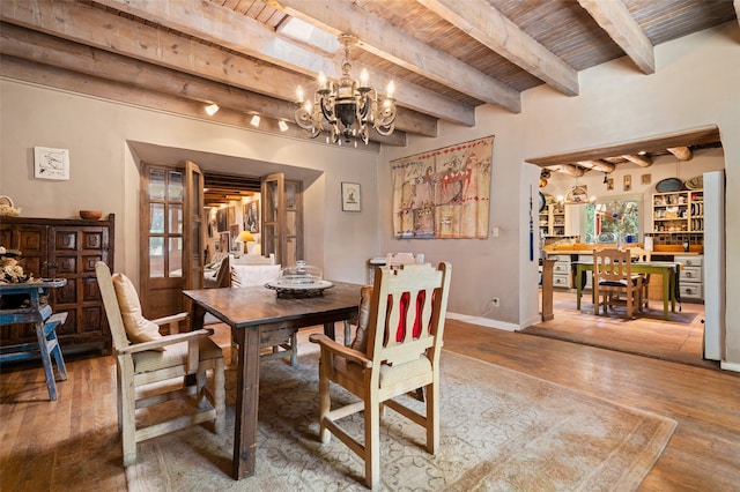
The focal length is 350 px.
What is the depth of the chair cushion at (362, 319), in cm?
163.8
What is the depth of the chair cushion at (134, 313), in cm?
168.8
